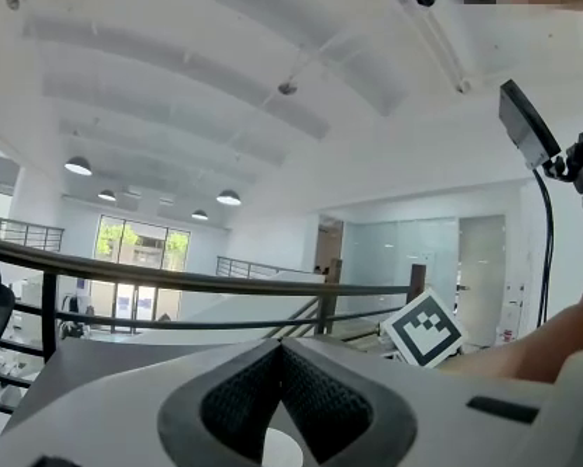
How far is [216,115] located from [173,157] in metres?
1.987

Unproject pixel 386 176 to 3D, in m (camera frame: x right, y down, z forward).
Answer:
(1.440, -0.872, 3.024)

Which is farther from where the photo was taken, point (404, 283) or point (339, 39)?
point (404, 283)

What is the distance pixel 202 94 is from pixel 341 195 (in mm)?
3141

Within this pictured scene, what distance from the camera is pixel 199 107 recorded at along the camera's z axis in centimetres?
362.9

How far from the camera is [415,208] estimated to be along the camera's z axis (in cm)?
395.5

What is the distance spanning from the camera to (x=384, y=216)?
474.1cm

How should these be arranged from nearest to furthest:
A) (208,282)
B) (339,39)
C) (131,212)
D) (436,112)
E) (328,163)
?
1. (208,282)
2. (339,39)
3. (436,112)
4. (328,163)
5. (131,212)

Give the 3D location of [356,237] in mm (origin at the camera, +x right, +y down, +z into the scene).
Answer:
(1747, 114, 5559)

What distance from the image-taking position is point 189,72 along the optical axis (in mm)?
2654

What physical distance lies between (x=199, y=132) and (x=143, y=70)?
1743mm

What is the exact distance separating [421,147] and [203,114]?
403.9 cm

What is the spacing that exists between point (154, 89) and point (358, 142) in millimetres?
3888

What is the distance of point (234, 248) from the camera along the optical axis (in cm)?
635.7

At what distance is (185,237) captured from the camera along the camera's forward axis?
649.8 cm

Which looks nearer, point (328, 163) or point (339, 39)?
point (339, 39)

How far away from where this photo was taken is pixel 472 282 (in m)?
3.418

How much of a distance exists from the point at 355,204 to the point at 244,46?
291.9 centimetres

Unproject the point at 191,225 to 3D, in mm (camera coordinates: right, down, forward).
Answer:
(-3325, -278, 6614)

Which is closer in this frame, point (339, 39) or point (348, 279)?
point (339, 39)

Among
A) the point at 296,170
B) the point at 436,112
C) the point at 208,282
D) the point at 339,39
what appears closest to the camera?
the point at 208,282

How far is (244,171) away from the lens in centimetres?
597.3

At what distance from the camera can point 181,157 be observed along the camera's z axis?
16.660 ft
